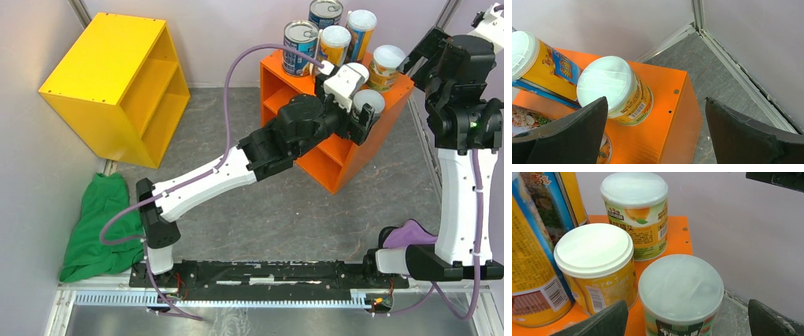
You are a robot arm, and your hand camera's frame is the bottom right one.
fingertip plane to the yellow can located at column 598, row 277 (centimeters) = 3.2
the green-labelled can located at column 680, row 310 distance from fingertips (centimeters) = 1.0
